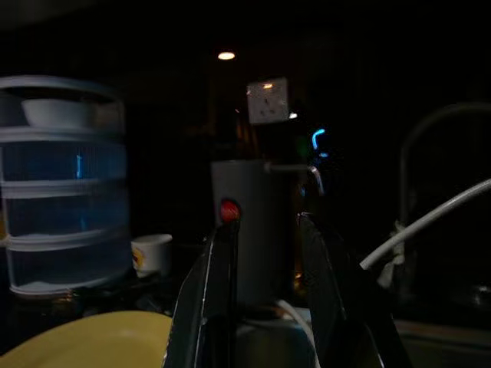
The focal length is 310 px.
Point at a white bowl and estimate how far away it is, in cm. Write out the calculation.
Location: (44, 113)
Edges: (58, 100), (58, 127)
Size in pixels = 127 − 100 = 27 px
Actual size ≈ 5.5 cm
Depth = focal length × actual size ÷ size in pixels = 310 × 5.5 ÷ 27 = 63.1 cm
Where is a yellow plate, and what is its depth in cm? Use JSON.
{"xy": [116, 339], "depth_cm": 37.8}
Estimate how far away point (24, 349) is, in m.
0.350
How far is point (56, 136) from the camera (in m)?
0.601
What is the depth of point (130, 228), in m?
0.762
